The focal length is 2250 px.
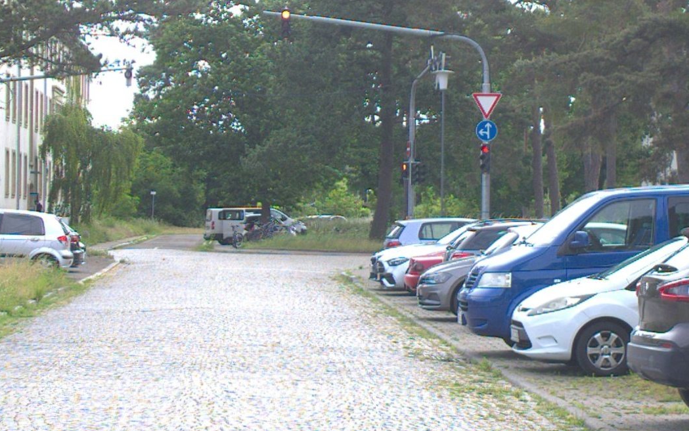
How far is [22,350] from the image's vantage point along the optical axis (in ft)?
82.9

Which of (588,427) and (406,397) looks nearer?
(588,427)

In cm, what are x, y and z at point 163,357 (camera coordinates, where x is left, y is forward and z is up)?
(186, 2316, -146)

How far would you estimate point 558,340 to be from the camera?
22.9 m

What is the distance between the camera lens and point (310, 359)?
77.9 feet

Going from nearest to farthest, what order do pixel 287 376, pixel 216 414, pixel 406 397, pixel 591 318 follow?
pixel 216 414, pixel 406 397, pixel 287 376, pixel 591 318

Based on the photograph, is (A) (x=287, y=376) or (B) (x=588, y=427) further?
(A) (x=287, y=376)

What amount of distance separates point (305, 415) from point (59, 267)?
28595mm

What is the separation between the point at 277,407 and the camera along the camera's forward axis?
17.5 metres

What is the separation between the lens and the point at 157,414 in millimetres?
16683

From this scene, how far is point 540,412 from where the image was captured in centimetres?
1893

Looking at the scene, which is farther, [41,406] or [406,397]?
[406,397]

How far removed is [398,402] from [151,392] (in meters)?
2.08

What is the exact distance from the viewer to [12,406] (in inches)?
693

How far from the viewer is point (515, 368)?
23.6 meters

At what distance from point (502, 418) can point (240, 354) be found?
6686 mm

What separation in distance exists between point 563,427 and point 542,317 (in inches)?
220

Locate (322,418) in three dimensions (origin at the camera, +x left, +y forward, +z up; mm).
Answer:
(161, 16664, -1490)

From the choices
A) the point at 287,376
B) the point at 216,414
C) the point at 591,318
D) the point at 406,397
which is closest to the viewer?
the point at 216,414

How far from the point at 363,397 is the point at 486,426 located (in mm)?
2180

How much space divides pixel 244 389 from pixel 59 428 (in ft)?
12.3

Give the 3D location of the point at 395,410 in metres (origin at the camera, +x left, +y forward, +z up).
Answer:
(-0.40, 17.47, -1.51)

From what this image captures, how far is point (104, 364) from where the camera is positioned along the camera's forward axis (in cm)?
2220
